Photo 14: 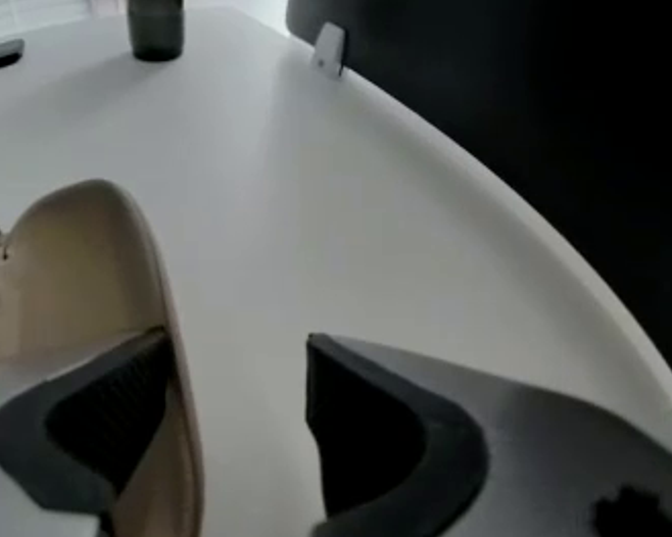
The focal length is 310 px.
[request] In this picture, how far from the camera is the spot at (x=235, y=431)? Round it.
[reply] around 13 cm
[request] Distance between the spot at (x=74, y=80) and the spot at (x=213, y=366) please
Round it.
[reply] around 32 cm
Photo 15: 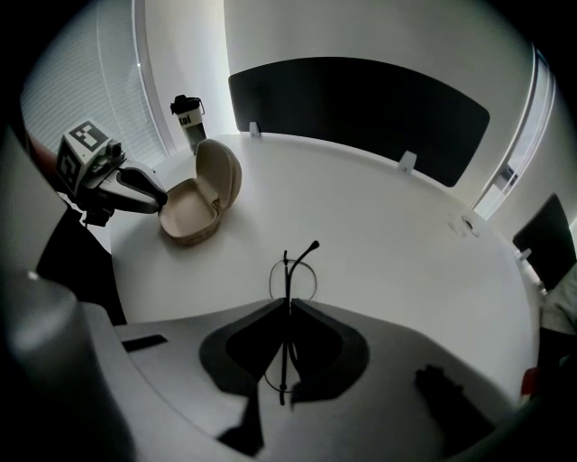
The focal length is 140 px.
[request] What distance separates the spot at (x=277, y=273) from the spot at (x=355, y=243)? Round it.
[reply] around 11 cm
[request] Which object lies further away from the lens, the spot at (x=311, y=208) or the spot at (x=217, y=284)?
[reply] the spot at (x=311, y=208)
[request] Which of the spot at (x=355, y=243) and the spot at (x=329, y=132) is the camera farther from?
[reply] the spot at (x=329, y=132)
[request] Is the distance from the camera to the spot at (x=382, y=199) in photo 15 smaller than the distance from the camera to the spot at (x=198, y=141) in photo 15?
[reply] yes
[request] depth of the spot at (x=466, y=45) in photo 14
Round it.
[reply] around 23 cm
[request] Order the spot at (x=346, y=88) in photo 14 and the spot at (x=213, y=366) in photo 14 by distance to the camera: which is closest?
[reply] the spot at (x=213, y=366) in photo 14
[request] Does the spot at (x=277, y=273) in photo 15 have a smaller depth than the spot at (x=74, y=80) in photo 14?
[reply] yes
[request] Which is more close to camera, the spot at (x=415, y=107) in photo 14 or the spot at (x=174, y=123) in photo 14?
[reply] the spot at (x=174, y=123) in photo 14
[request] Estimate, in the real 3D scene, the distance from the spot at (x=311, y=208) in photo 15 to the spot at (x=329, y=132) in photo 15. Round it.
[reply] around 31 cm
